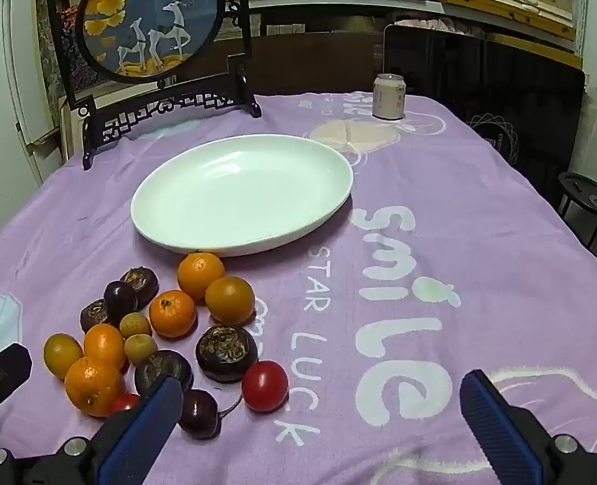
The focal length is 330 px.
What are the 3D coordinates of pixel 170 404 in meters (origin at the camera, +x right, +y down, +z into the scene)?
(-0.043, 0.052, 0.095)

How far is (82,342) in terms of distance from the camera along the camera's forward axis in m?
0.24

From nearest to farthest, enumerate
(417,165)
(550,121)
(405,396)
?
(405,396), (417,165), (550,121)

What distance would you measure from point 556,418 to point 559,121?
5.109 feet

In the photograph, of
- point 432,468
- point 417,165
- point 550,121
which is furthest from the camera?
point 550,121

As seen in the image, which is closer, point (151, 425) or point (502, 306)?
point (151, 425)

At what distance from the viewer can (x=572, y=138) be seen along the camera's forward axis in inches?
44.61

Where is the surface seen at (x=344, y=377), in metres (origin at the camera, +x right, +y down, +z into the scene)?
(0.031, 0.090, 0.209)

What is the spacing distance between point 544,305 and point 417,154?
30.9 cm

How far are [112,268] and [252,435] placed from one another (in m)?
0.23

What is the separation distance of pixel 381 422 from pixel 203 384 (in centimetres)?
12.2

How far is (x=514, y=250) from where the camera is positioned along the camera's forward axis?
0.29 m

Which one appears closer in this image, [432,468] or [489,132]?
[432,468]

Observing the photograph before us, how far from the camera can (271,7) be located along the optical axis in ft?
3.73

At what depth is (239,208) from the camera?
1.219 ft

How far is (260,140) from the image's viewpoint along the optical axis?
18.44 inches

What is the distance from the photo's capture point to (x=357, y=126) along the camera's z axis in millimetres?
579

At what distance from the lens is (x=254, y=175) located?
43.4 centimetres

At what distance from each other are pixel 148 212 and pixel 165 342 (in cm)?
17.8

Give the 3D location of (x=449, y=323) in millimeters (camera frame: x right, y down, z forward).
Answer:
(116, 60, 233)

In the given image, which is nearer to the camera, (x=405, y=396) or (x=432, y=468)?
(x=432, y=468)

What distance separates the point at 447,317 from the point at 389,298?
0.05 meters

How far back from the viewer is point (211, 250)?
0.28 meters
